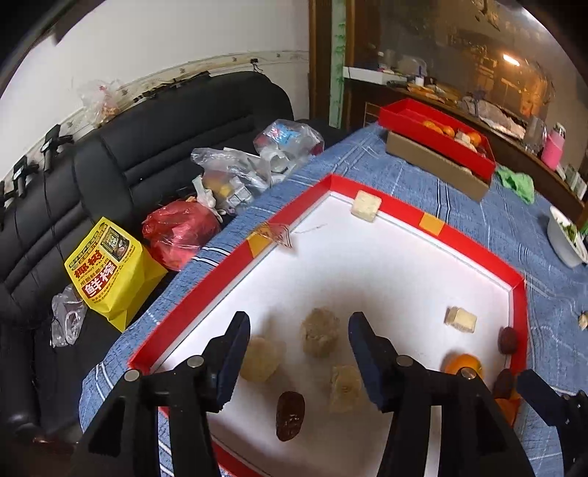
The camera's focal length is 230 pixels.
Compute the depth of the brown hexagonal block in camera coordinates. 13.1 cm.
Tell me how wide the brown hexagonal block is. 2.3 cm.
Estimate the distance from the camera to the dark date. 10.4 cm.
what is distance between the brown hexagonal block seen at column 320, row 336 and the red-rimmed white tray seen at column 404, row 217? 16.3 cm.
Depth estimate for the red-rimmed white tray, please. 21.9 cm.
